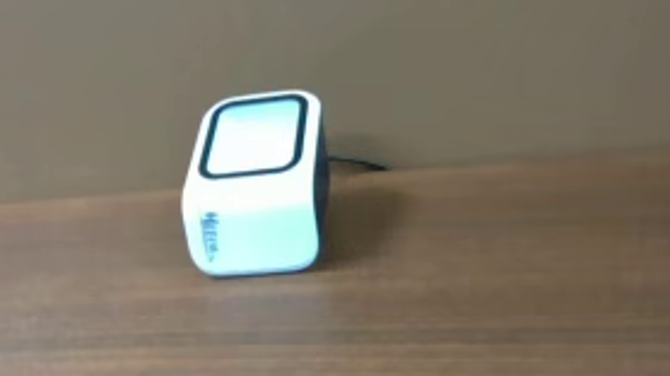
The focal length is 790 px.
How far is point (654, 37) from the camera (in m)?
0.55
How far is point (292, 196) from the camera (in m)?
0.49
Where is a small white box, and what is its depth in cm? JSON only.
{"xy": [254, 194], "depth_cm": 50.0}
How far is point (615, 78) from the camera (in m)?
0.57
